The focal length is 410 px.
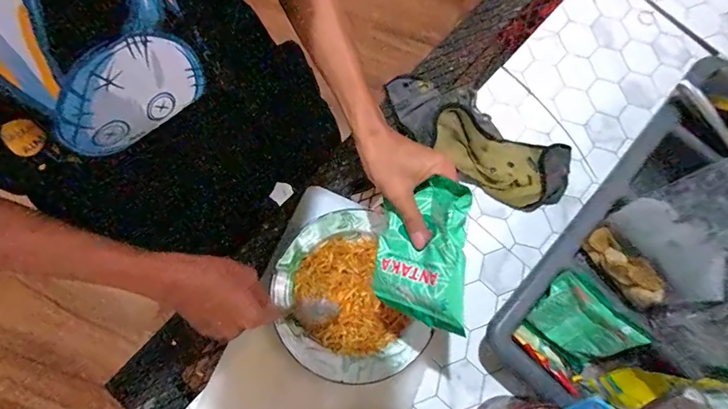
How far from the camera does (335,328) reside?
530 mm

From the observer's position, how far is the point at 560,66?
0.667 meters

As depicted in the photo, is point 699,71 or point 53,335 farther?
point 53,335

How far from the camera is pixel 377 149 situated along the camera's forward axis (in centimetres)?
39.8

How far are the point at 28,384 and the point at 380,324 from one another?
4.064ft

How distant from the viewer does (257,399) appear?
532 millimetres

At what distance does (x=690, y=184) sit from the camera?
1.530ft

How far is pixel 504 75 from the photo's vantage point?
2.145 ft

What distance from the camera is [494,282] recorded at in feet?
1.907

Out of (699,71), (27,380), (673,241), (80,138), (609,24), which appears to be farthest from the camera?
(27,380)

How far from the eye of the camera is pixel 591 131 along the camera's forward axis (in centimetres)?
64.6

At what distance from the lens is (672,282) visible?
51.6cm

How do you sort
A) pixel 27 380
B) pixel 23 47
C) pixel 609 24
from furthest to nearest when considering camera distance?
pixel 27 380, pixel 609 24, pixel 23 47

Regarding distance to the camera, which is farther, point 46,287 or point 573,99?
point 46,287

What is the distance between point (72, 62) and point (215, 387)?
0.432 m

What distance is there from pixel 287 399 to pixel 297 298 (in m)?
0.132

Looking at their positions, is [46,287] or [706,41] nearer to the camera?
[706,41]

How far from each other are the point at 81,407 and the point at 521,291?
1.372 metres

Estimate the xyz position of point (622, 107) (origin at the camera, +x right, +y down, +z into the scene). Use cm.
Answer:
(40.9, -15.4, 65.7)

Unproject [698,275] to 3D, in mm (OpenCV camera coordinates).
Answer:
(397, 85, 494)

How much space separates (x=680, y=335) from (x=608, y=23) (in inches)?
19.45

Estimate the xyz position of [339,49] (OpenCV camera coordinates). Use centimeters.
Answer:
(-2.3, -14.5, 38.4)

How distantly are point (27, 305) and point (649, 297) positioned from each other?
1.605 m
